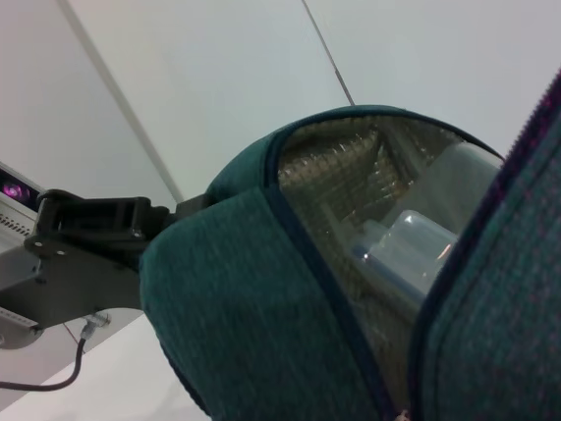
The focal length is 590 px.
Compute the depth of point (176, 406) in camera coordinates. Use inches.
Around 20.1 inches.
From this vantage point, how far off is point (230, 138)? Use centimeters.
Around 90.6 centimeters.
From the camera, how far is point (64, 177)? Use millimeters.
Around 1298 millimeters.
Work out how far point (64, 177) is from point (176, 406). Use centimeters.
Around 90.6 centimeters.
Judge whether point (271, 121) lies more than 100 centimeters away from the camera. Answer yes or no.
No.
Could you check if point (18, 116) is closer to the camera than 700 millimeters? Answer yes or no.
No.
